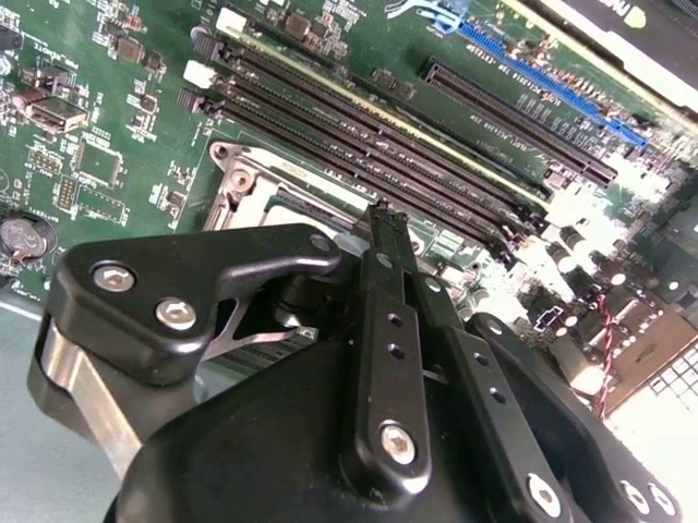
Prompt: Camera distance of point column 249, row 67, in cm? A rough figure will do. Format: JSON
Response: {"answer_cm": 16}

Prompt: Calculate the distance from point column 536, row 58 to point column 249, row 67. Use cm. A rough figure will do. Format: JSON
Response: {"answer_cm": 10}

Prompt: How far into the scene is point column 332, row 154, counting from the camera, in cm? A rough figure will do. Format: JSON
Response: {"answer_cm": 18}

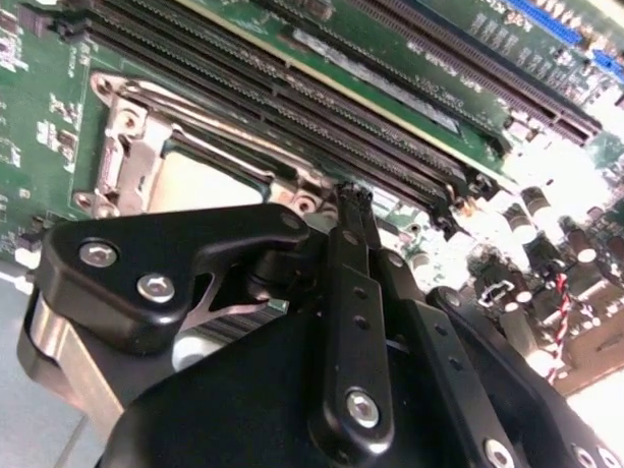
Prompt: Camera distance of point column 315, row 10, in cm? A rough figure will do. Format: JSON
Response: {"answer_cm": 12}

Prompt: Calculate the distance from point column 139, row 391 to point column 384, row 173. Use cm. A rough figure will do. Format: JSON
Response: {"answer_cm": 11}

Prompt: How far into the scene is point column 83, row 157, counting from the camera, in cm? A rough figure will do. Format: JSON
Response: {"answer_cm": 16}

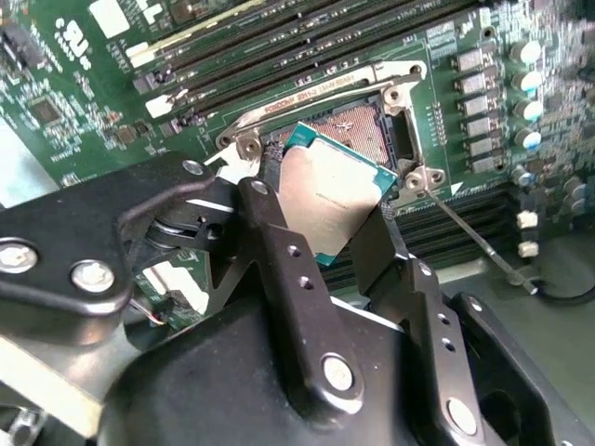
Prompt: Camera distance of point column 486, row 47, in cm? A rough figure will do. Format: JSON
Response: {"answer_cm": 16}

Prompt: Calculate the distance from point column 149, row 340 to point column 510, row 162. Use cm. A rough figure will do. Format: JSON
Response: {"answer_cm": 26}

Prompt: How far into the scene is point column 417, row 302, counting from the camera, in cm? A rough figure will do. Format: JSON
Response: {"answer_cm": 10}

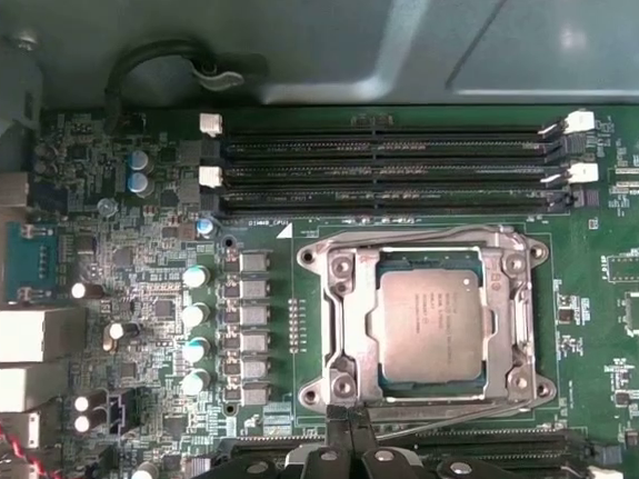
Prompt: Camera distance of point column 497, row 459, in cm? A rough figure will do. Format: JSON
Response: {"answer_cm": 17}

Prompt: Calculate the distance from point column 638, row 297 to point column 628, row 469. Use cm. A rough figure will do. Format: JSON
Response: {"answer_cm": 7}

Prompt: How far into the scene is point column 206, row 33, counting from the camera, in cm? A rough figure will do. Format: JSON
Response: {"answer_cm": 14}

